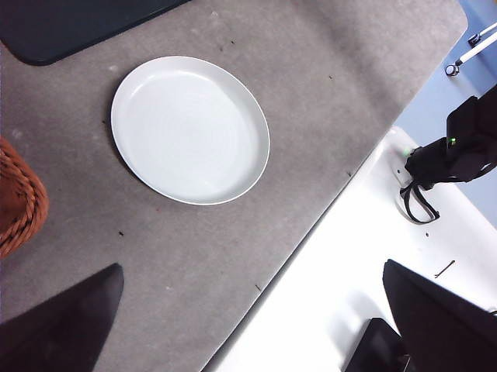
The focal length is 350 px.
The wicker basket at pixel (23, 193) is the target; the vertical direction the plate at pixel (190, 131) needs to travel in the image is down.
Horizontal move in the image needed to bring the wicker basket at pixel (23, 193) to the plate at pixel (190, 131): right.
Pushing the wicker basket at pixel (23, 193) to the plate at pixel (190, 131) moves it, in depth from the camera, farther
